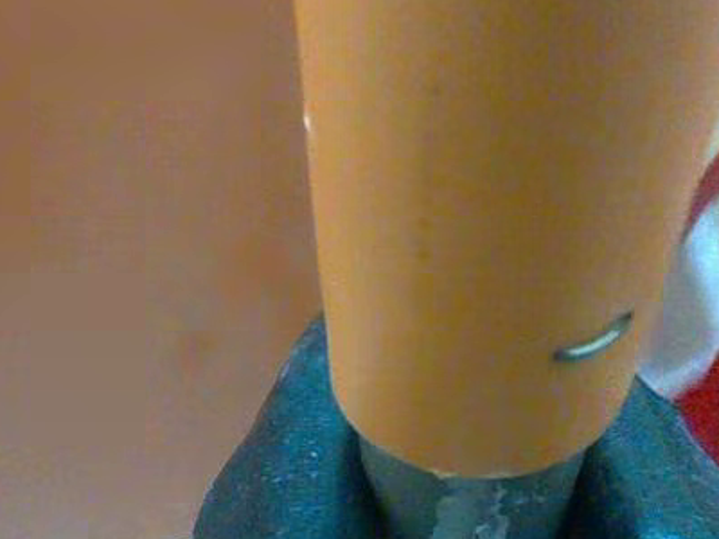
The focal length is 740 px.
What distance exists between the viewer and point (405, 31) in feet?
0.154

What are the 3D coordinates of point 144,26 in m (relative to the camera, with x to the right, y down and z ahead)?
(-0.162, -0.184, 0.568)

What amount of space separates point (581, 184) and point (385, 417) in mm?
24

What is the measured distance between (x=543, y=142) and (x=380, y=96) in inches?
0.45

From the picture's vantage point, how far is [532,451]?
0.190 ft

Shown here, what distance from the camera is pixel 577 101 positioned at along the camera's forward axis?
0.047 m

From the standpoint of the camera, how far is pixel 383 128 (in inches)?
2.04

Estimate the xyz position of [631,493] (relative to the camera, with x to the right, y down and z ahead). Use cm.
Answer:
(2.4, 1.9, 6.2)

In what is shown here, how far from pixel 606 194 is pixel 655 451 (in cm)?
2.7

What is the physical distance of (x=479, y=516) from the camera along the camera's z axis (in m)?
0.062

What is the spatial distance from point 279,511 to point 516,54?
40 mm

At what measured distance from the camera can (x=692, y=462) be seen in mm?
65

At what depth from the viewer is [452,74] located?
47mm

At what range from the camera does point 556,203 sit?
0.168 feet

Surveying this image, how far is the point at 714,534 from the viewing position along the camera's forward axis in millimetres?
59

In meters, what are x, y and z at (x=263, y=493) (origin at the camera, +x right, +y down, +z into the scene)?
(-0.008, 0.019, 0.062)
